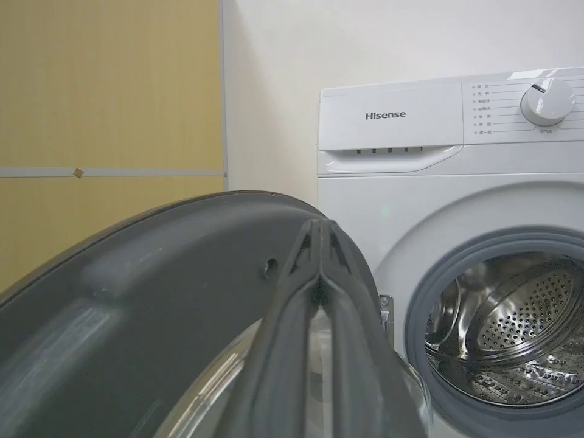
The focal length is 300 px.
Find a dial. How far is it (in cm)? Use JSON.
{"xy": [546, 101], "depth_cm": 36.3}
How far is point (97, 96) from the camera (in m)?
0.62
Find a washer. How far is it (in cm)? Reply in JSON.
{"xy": [486, 176], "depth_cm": 39.0}
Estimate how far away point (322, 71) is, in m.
0.93
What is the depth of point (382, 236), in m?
0.43
